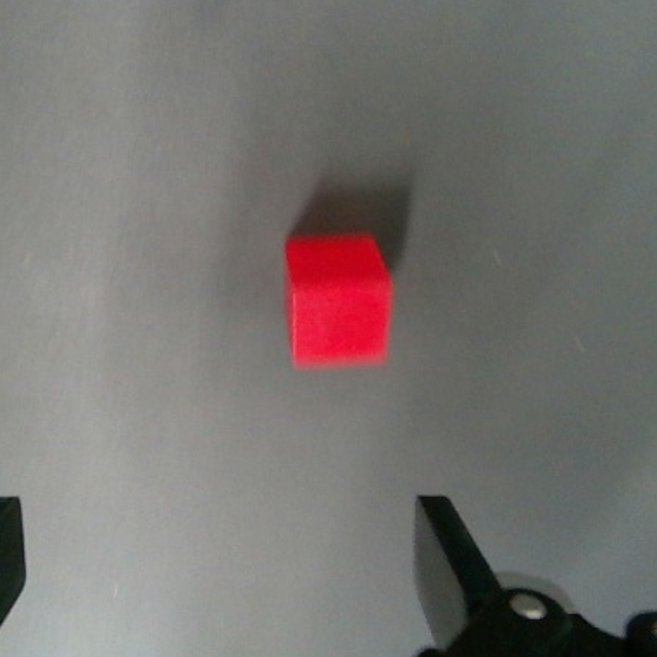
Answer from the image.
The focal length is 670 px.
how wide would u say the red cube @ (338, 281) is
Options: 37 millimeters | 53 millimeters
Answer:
37 millimeters
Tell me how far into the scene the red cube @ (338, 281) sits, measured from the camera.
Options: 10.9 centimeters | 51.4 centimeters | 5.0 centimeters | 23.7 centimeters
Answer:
23.7 centimeters
